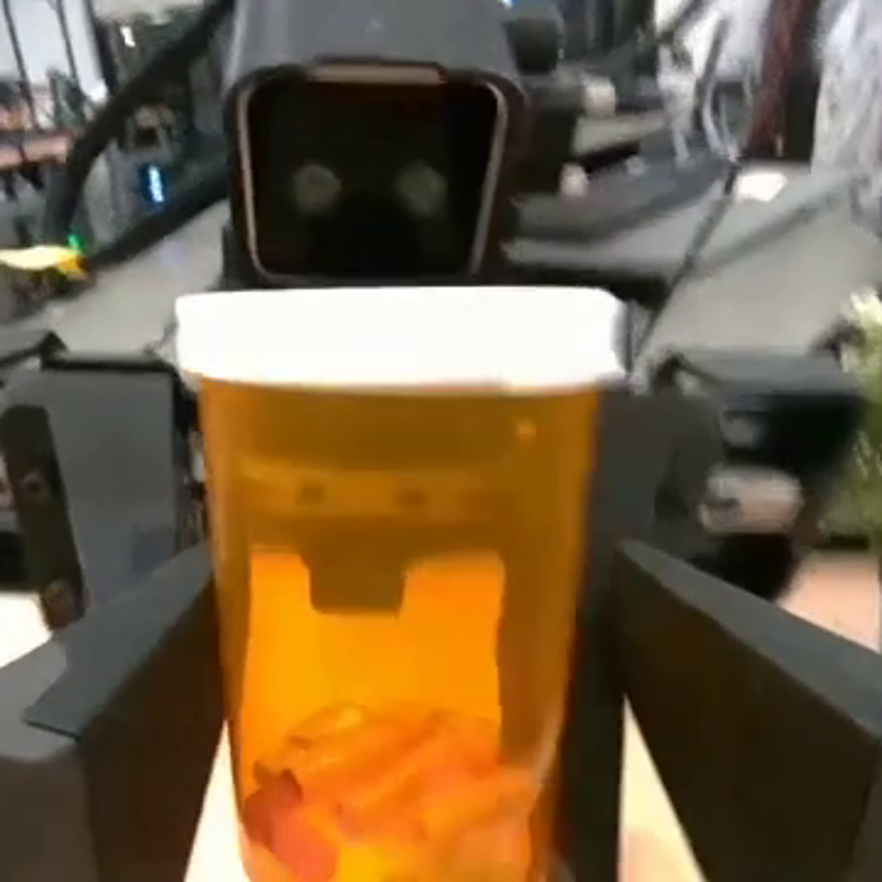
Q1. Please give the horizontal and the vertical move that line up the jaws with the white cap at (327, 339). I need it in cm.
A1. 1.2 cm left, then 3.9 cm up

